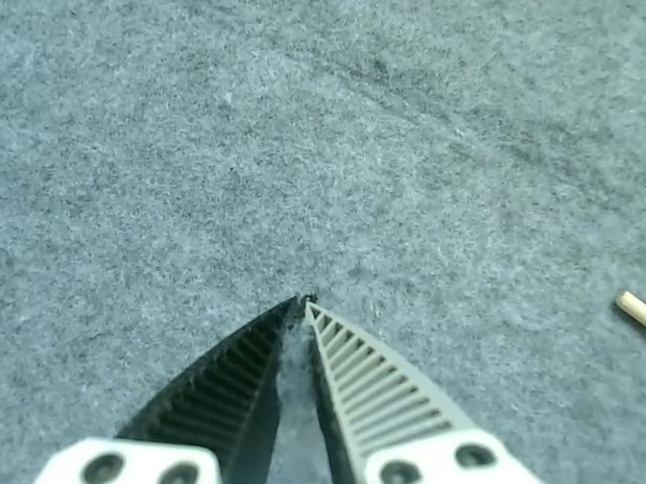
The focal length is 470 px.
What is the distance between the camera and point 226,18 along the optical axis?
19.2 centimetres

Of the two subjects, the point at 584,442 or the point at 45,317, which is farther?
the point at 45,317

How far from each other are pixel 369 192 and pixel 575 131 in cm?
7.6

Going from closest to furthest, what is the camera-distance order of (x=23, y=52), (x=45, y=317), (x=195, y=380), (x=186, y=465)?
1. (x=186, y=465)
2. (x=195, y=380)
3. (x=45, y=317)
4. (x=23, y=52)

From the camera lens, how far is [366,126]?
0.177 meters

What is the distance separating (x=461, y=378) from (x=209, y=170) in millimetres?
116

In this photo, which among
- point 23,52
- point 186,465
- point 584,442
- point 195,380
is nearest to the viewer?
point 186,465

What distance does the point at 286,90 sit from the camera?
18.3 cm

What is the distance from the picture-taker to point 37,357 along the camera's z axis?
169mm

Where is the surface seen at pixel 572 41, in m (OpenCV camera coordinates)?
(0.093, -0.075, 0.177)

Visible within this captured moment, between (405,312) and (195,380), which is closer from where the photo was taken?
(195,380)

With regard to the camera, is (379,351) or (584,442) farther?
(584,442)

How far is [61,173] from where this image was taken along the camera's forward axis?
18.3cm

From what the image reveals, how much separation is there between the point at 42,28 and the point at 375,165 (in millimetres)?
153

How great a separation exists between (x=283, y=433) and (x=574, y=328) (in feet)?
0.331

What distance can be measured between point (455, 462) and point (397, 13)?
0.167m

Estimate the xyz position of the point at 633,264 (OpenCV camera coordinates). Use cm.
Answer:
(10.4, 0.8, 16.0)

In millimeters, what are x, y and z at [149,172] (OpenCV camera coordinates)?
(-66, -27, 180)

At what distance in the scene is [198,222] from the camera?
174mm

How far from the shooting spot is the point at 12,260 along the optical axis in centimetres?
17.7

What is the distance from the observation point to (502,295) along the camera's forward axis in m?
0.160

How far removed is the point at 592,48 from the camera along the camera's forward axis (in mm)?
176

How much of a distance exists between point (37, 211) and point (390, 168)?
0.136m
